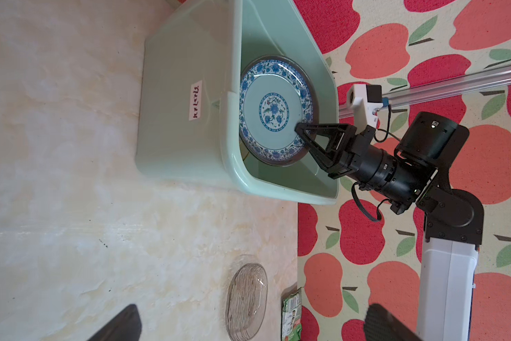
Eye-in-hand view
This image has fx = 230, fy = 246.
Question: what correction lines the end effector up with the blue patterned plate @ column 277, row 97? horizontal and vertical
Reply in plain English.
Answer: Go 42 mm to the right and 39 mm up.

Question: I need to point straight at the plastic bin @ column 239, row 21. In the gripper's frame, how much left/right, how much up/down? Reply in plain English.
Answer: The sideways and vertical offset from the gripper's axis to the plastic bin @ column 239, row 21 is 10 mm to the left and 116 mm up.

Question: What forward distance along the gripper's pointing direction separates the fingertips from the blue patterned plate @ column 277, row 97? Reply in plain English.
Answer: 309 mm forward.

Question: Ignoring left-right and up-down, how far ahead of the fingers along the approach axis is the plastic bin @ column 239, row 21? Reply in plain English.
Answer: Approximately 187 mm.

